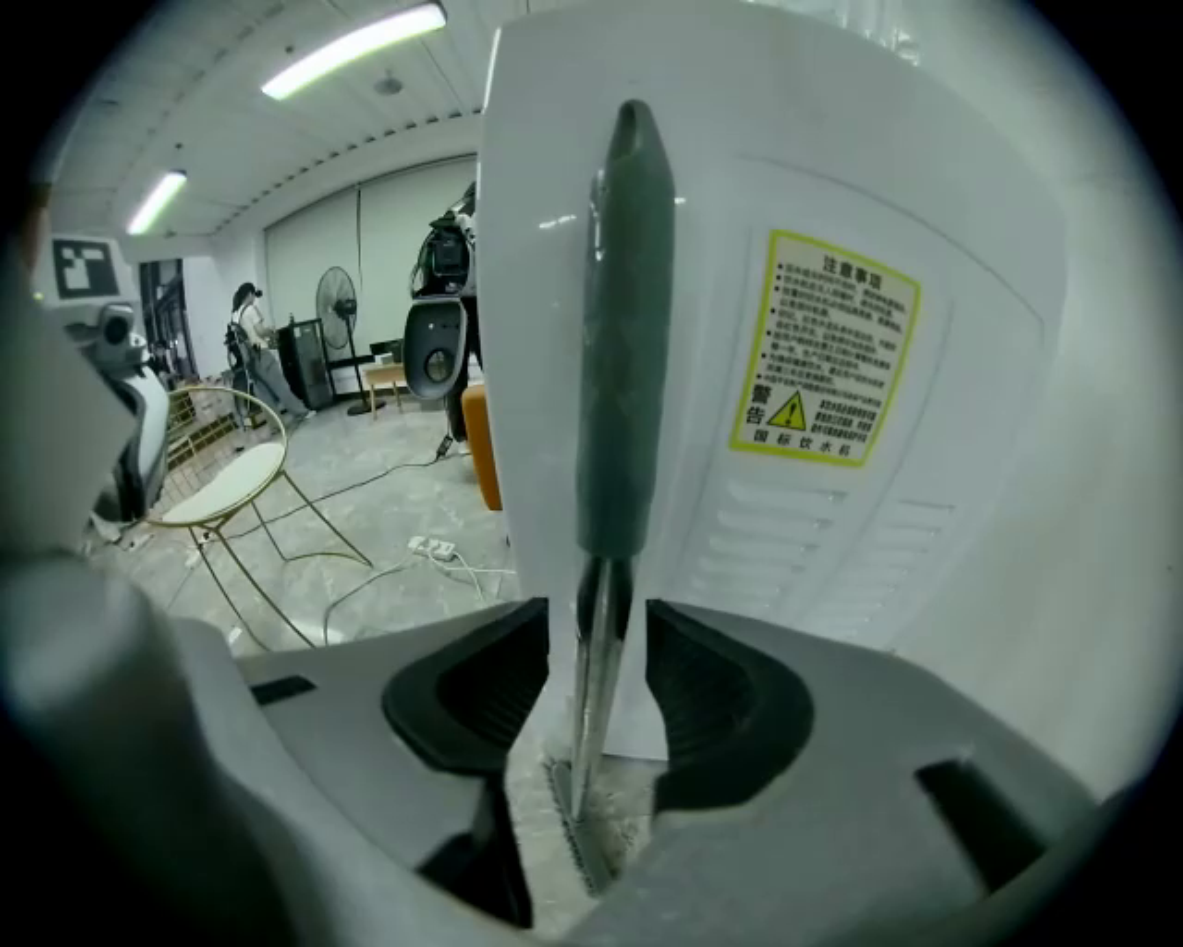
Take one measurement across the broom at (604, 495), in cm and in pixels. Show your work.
Actual size: about 2.5 cm
Opposite edges: (576, 493), (650, 499)
Size in pixels = sqrt((650 - 576)^2 + (499 - 493)^2) = 74 px
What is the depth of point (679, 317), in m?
0.095
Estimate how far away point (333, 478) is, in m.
1.331
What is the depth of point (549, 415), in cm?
11.0
